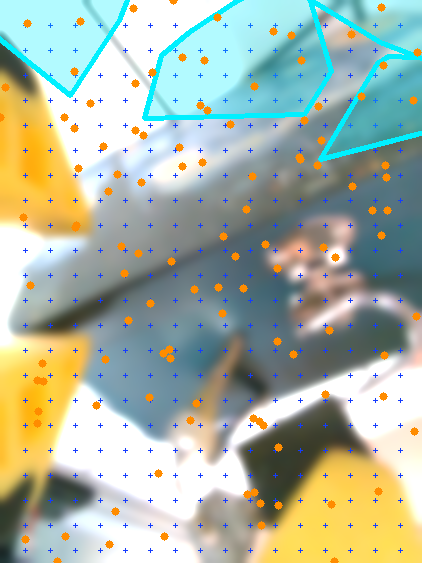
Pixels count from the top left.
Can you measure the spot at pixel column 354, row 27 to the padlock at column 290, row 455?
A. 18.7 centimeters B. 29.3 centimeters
A
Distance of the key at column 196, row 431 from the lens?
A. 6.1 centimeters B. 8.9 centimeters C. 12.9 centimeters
B
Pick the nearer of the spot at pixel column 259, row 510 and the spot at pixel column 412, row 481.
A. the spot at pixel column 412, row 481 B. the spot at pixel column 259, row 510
B
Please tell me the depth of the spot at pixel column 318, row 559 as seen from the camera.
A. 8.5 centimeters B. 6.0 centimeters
B
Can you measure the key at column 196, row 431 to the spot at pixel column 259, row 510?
2.2 centimeters
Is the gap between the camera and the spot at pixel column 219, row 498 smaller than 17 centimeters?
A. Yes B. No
A
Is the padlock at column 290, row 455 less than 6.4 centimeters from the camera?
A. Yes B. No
B
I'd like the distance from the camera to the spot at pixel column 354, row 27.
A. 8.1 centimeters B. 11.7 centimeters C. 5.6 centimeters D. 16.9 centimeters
D
